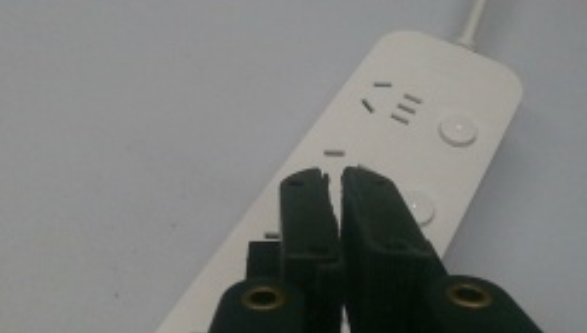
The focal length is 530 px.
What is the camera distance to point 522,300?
0.202 metres

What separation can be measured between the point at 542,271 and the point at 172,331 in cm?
14.4

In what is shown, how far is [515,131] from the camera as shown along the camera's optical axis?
24.9 cm

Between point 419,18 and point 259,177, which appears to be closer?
point 259,177

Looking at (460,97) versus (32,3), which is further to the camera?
(32,3)

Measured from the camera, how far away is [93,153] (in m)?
0.238

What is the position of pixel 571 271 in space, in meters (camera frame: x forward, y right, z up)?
(0.209, 0.109, -0.042)

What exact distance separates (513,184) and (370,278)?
179 millimetres

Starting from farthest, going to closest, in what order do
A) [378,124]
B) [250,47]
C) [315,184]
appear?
[250,47] > [378,124] > [315,184]

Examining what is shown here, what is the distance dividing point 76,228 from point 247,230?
3.24 inches

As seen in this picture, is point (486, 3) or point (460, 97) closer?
point (460, 97)

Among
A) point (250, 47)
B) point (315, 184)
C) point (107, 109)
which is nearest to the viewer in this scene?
point (315, 184)

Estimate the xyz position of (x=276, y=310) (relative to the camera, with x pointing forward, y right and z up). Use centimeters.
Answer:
(6.8, -0.2, -1.9)

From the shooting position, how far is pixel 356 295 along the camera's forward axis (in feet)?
0.260

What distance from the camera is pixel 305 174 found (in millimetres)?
105

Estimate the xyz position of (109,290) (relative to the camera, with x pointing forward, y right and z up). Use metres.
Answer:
(0.200, -0.071, -0.048)

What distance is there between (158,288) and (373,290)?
0.475ft

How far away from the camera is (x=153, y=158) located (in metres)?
0.236

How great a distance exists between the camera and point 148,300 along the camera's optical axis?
0.199 metres

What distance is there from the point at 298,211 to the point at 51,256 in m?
0.157

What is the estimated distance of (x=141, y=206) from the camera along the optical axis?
222 mm

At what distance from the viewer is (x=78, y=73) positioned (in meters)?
0.267

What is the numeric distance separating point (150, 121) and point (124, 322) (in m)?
0.097
